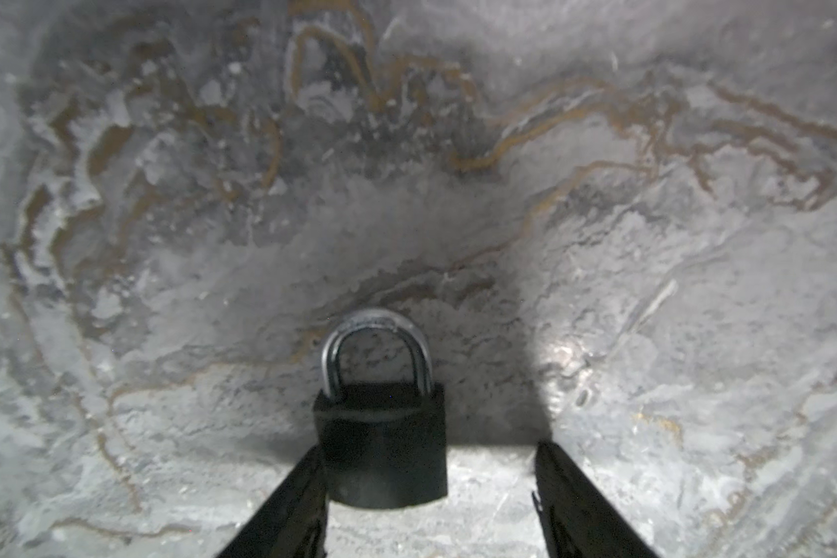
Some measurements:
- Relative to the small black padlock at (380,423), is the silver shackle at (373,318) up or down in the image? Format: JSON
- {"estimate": "up"}
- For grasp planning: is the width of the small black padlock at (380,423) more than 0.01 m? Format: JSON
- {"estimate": true}
